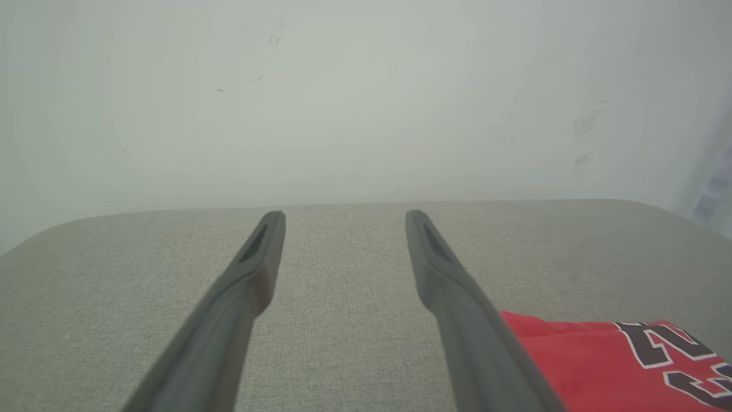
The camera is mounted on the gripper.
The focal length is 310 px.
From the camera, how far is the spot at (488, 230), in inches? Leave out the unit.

17.6

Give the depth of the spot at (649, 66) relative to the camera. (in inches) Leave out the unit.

27.6

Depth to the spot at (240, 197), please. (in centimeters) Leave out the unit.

68.2

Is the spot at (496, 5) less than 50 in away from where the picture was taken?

Yes

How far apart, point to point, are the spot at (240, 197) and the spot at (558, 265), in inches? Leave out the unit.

23.9

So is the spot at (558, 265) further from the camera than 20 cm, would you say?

Yes

